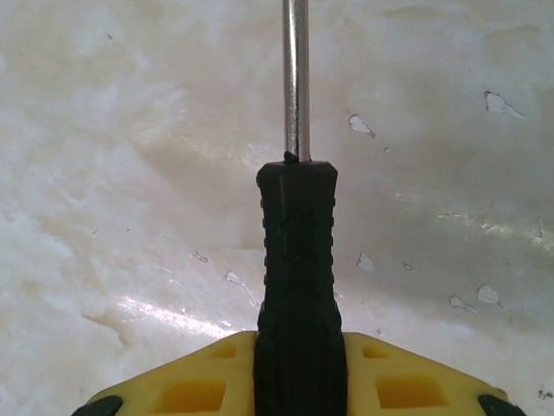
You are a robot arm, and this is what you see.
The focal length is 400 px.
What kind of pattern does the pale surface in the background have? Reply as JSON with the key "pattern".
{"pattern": "marbled"}
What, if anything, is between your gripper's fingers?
A tool's black handle
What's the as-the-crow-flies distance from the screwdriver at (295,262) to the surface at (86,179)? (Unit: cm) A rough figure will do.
14 cm
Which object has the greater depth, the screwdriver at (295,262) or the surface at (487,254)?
the surface at (487,254)
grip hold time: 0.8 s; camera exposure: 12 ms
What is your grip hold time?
0.8 s
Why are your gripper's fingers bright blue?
They aren't blue; the gripper's fingers are yellow.
